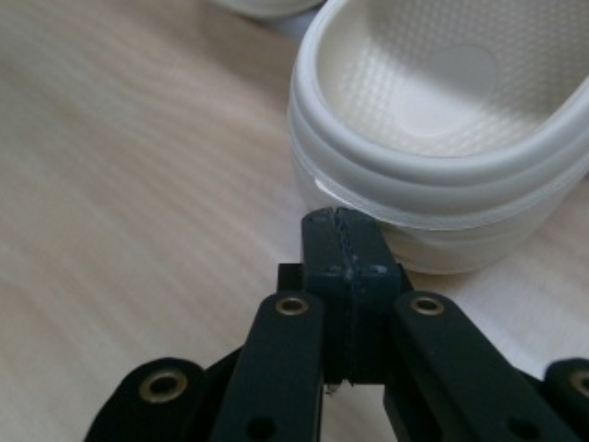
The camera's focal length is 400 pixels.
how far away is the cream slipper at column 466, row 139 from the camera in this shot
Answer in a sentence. The cream slipper at column 466, row 139 sits about 13.4 centimetres away.
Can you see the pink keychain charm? no
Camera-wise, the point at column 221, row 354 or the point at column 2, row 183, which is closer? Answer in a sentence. The point at column 221, row 354 sits closer.
